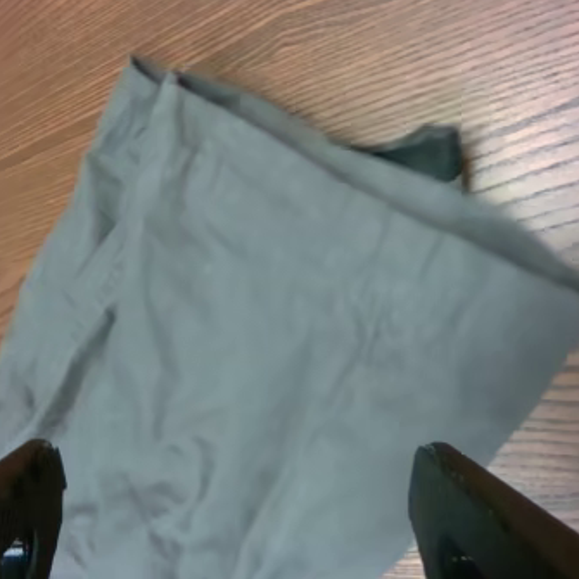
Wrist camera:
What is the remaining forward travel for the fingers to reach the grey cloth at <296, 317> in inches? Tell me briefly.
Approx. 8.9 inches.
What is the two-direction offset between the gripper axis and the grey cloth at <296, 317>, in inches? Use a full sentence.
It's 1.4 inches right and 3.9 inches down in the gripper's frame.
